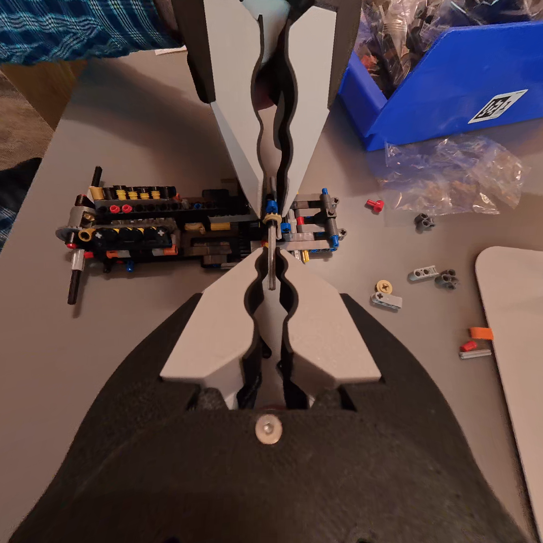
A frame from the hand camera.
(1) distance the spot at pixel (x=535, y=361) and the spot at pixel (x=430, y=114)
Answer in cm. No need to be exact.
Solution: 22 cm.
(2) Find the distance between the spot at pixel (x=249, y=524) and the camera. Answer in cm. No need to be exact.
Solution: 4 cm.
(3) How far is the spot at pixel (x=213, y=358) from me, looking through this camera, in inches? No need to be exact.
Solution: 3 in.
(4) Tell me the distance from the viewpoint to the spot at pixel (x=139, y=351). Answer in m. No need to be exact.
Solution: 0.07 m.
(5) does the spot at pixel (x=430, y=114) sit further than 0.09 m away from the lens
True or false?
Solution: True.
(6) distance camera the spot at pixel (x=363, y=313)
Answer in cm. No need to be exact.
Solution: 9 cm.
